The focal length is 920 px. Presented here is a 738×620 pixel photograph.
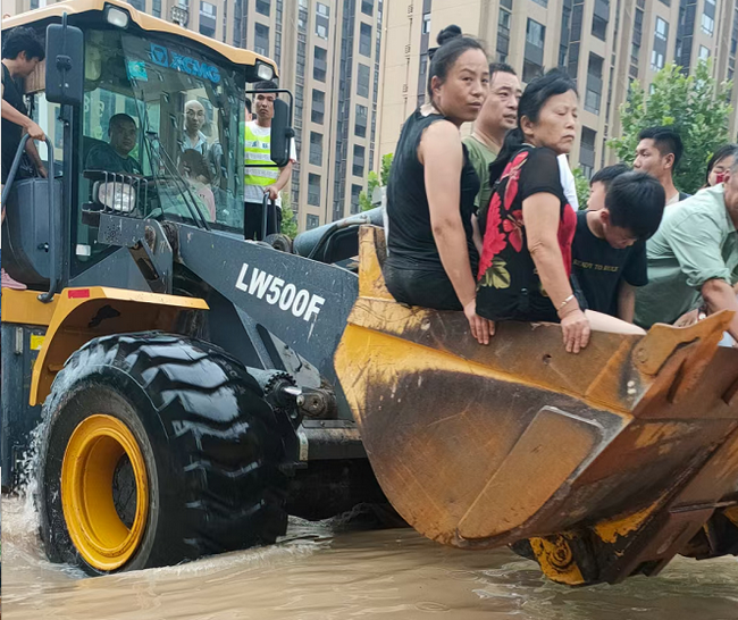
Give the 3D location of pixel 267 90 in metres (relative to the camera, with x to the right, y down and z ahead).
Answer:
(-0.70, -1.52, 6.38)

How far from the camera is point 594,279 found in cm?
344

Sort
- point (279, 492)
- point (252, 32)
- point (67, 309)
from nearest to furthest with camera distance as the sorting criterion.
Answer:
point (279, 492), point (67, 309), point (252, 32)

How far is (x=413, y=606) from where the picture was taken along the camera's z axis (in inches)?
134

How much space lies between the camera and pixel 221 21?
50.2m

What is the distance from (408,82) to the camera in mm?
34156

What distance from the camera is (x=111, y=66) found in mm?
5414

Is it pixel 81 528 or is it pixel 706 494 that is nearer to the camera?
pixel 706 494

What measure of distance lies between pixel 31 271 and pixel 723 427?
4.11 meters

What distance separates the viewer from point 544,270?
287 centimetres

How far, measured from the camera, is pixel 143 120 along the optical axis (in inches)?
215

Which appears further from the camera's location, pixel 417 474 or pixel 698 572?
pixel 698 572

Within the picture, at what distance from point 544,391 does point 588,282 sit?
0.71m

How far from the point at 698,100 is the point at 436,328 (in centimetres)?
1328

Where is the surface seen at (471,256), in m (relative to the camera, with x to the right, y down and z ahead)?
(0.36, -0.19, 3.25)

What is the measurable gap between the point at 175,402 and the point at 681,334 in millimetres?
2177

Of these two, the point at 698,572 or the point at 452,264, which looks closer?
the point at 452,264

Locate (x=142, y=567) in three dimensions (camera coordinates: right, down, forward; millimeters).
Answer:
(-969, 1100, 3949)

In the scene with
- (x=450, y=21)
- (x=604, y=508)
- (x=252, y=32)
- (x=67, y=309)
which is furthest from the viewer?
(x=252, y=32)

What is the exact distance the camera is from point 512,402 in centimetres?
297

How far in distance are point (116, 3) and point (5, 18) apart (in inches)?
45.0

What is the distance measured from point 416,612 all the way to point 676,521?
97cm

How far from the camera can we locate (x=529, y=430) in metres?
2.90
